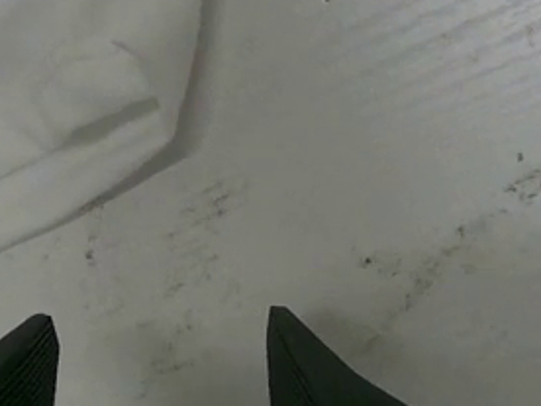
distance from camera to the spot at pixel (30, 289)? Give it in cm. Its depth is about 19.4 centimetres.
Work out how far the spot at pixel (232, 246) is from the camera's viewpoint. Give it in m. That's 0.175 metres.
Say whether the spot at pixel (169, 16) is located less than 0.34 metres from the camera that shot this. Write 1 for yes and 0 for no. 1
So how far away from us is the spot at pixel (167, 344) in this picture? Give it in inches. 7.2 inches.
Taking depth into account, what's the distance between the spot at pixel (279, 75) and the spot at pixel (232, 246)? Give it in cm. I'd say 3.9 centimetres.
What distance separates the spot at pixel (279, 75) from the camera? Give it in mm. Looks like 169 millimetres.
